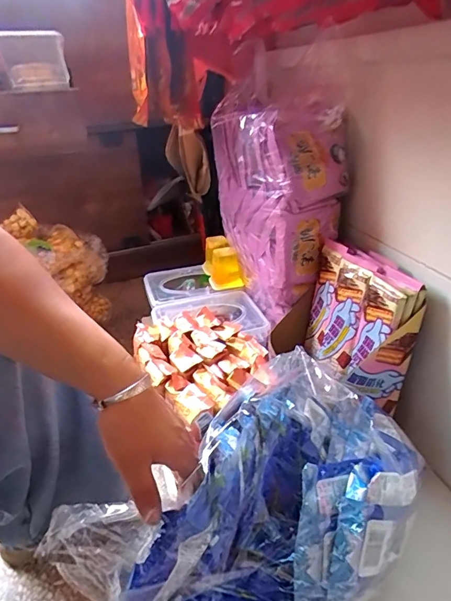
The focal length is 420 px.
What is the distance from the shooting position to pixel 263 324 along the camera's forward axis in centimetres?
74.2

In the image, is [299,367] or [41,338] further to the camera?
[299,367]

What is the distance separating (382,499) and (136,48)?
780mm

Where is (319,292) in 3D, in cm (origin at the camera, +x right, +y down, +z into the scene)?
(15.4, -1.2, 68.1)

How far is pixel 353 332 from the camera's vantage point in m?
0.611

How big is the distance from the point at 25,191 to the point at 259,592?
1.165m

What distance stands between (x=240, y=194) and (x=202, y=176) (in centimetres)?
33.6

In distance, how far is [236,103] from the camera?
32.21 inches

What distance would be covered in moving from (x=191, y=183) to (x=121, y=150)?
0.432m

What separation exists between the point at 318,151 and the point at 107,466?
51.8 cm

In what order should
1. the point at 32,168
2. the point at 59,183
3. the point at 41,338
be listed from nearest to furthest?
the point at 41,338 < the point at 32,168 < the point at 59,183

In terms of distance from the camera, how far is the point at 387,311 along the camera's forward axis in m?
0.546

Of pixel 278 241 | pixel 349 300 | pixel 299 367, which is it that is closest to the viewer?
pixel 299 367

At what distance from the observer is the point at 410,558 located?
0.490m

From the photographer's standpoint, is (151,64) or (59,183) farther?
(59,183)

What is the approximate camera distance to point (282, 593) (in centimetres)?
36.9

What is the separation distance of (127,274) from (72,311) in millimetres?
1193

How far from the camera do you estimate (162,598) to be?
1.142 feet

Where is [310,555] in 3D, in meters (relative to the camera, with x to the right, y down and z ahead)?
(0.077, 0.231, 0.379)

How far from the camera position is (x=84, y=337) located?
339 millimetres

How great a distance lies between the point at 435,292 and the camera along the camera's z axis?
53.4 centimetres

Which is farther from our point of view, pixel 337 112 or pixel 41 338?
pixel 337 112

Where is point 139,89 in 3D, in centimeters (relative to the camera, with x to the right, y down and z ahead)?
(-15.6, -38.2, 75.7)
